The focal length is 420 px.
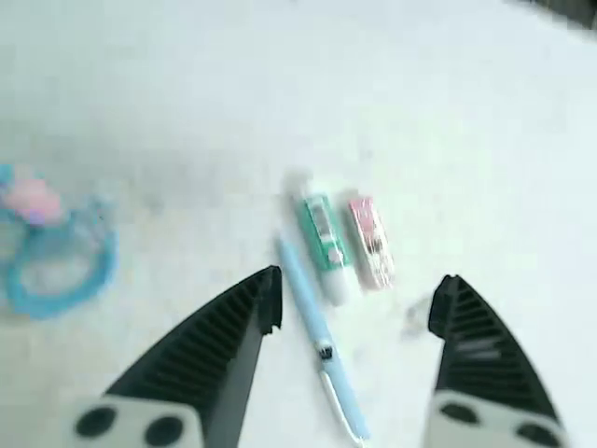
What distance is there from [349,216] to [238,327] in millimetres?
190

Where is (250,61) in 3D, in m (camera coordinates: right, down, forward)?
(-0.043, -0.122, 0.315)

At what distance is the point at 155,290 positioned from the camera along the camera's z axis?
253 millimetres

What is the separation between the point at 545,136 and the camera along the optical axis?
1.101 feet

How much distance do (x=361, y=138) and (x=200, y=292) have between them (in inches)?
6.18

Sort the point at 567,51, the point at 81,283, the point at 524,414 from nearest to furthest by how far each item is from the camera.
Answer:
the point at 524,414, the point at 81,283, the point at 567,51

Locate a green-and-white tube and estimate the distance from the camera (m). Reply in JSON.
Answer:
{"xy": [326, 238], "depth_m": 0.268}

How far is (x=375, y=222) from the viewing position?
28.2 cm

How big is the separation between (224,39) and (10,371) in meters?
0.257

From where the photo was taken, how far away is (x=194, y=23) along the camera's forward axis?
31.9 centimetres

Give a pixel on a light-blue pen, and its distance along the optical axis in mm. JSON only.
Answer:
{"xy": [338, 377], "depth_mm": 255}

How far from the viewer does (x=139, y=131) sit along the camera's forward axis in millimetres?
284

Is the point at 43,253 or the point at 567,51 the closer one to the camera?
the point at 43,253

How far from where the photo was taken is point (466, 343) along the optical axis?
3.97 inches

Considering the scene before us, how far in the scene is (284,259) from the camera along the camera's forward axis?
26.8 cm

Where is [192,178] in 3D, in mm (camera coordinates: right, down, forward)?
(-77, -30, 279)

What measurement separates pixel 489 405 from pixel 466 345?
2.0 centimetres

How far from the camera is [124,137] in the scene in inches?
11.04

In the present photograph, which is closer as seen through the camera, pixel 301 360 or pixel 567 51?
pixel 301 360
